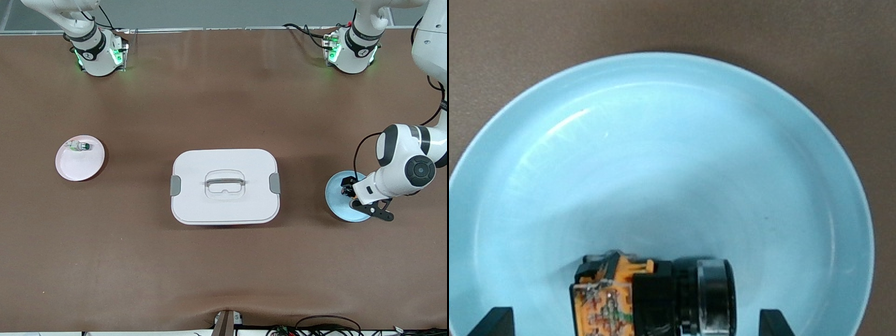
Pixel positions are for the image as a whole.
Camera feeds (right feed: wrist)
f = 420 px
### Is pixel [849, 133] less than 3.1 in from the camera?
No

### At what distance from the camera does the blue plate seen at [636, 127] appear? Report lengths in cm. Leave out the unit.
17.5

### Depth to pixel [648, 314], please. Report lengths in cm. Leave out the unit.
16.6

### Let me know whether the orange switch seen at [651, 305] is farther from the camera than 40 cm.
No

